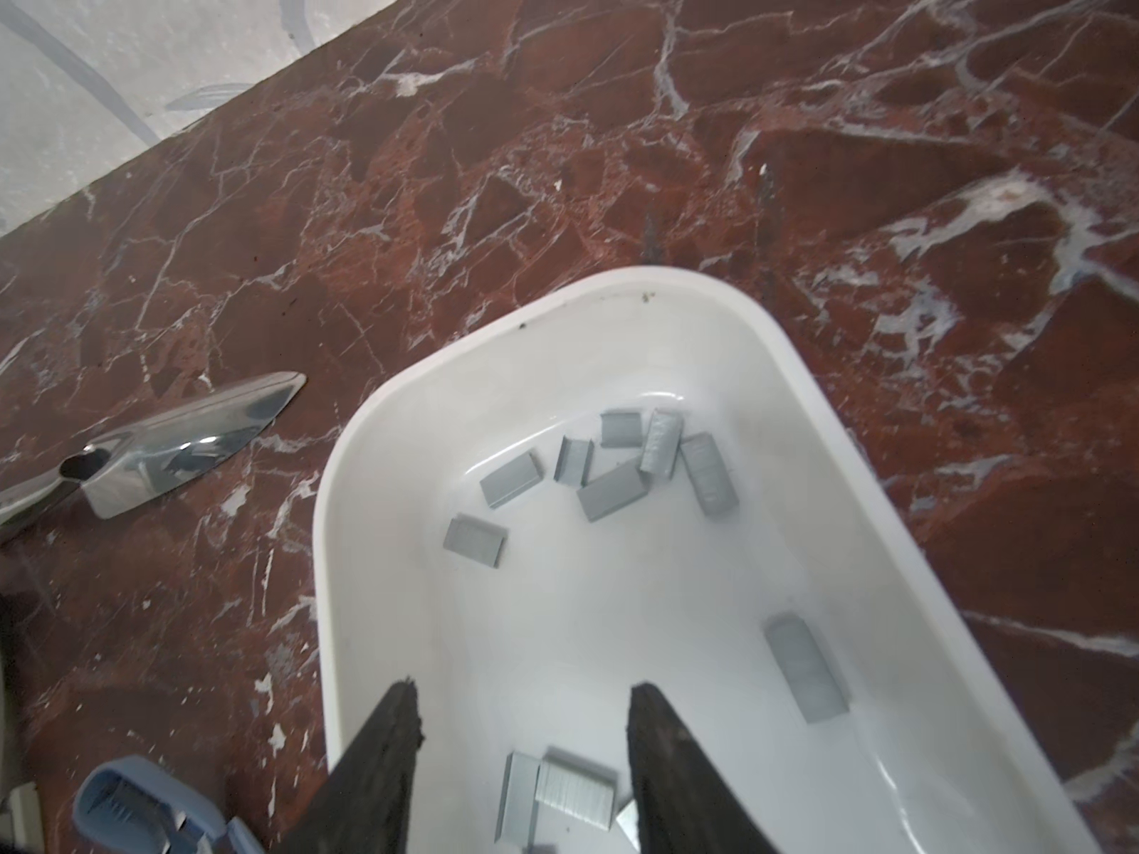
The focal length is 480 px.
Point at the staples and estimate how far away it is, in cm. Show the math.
Location: (613, 488)
Edges: (582, 507), (643, 474)
Size in pixels = sqrt((643 - 582)^2 + (507 - 474)^2) = 69 px
Physical size: about 2.7 cm
Distance from the camera = focal length * physical size / size in pixels = 480 * 2.7 / 69 = 18.8 cm
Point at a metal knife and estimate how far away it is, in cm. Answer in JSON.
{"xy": [161, 457], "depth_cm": 29.9}
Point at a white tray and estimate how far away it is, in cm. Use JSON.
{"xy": [324, 591], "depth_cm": 16.2}
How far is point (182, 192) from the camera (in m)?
0.42
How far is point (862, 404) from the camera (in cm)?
17.8
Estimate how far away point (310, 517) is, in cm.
26.0
